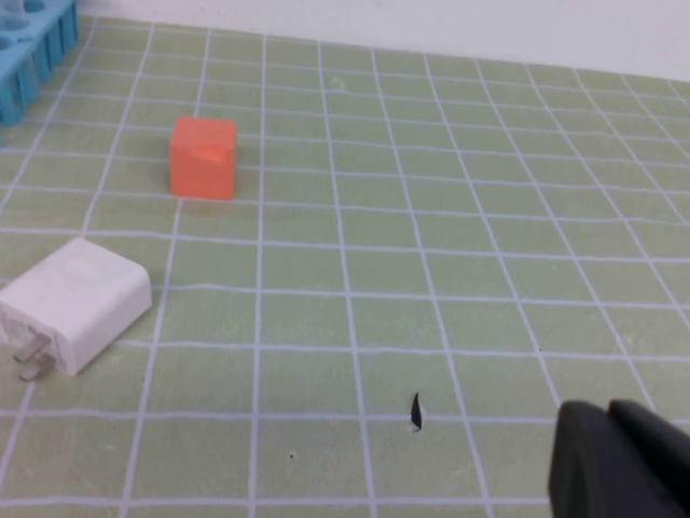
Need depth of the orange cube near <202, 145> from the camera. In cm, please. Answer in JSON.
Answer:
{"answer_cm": 38.4}
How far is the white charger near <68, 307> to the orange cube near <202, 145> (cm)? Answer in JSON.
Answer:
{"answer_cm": 13.8}
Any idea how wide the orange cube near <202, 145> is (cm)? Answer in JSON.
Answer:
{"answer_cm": 3.7}
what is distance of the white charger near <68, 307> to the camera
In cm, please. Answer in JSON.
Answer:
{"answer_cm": 28.5}
